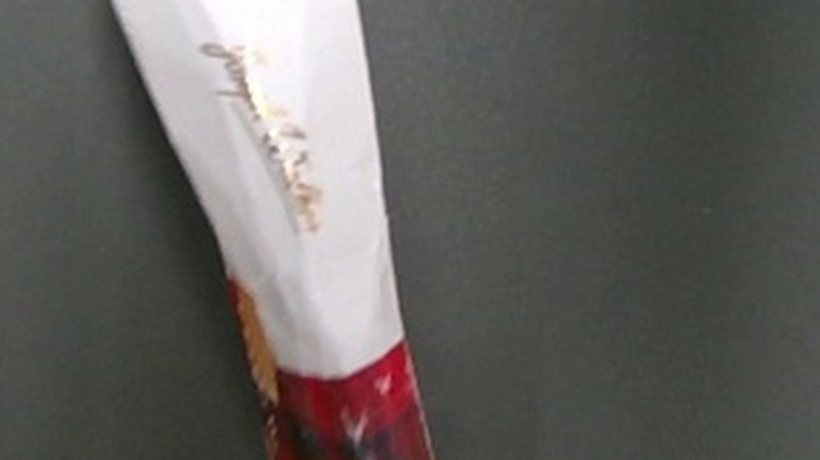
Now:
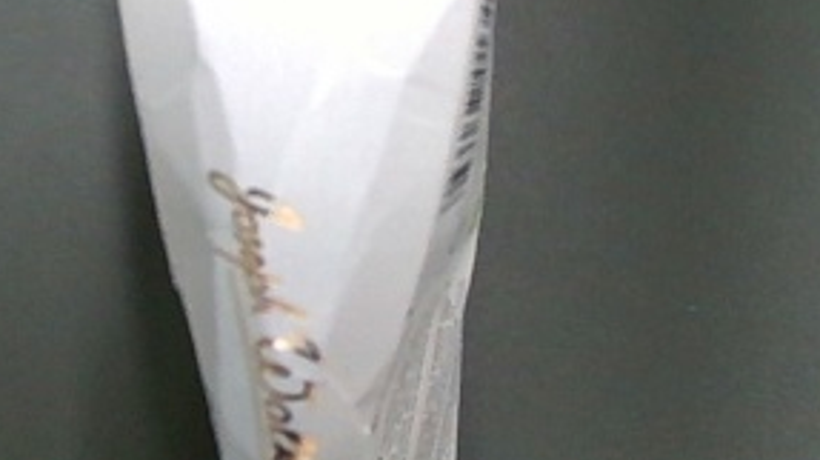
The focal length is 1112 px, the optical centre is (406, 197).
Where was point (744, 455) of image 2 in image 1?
[753, 340]
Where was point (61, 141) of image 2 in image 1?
hidden
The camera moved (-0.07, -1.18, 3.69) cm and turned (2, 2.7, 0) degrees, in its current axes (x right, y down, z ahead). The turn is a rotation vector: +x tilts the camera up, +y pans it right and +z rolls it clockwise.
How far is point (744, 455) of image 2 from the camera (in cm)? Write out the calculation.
Same point in image 1: (753, 340)
Lens distortion: small
Corrected for the turn = (753, 340) rotated by (-2, -2.7, 0) degrees = (698, 377)
Shift in y = 377 − 455 = -78 px
Pixels from centre = 377 − 197 = 180 px
Depth = (focal length × move down − pixels from centre × move ahead) ÷ shift = (1112 × (-1.18) − 180 × 3.69) ÷ (-78) = (-1312.16 − 664.2) ÷ (-78) = -1976.36 ÷ (-78) = 25.3 cm
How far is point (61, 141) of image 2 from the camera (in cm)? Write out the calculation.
Same point in image 1: hidden, so can't triangulate
Estimated depth ≈ 23.0 cm
